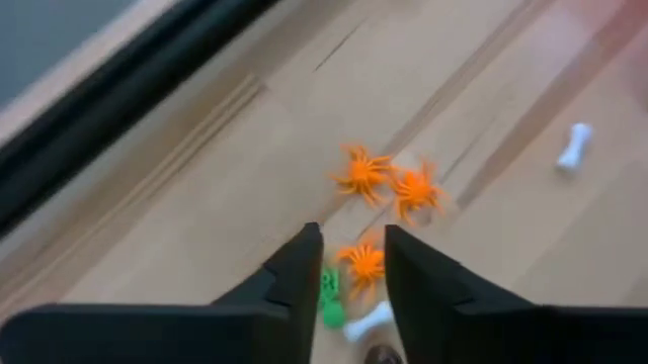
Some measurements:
How far does the orange spider sit to either side of the jaws, in cm? Format: JSON Use signs: + is right.
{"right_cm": 0.6}
how far up or down should you move the gripper, in its own frame, to line up on the orange spider, in cm? Format: JSON Positive means down.
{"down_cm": 2.8}
Give the two-axis move, ignoring depth, that centers the gripper on the green toy. In cm, please. Format: JSON Use signs: + is right and down.
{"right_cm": -0.9, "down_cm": 4.0}
